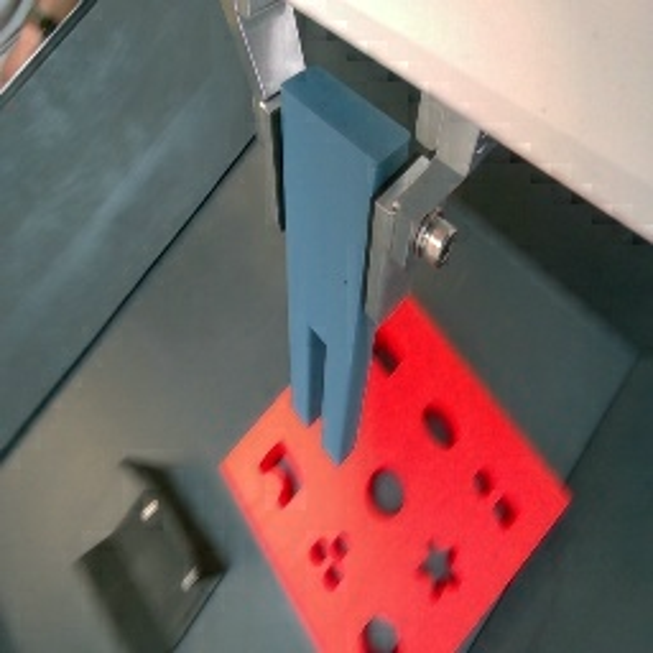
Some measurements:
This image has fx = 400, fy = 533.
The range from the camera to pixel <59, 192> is 18.9 in.
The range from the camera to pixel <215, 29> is 20.4 in.
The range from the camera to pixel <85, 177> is 19.2 in.
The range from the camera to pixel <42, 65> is 18.0 in.
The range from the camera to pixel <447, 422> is 15.4 in.
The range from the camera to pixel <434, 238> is 4.0 in.
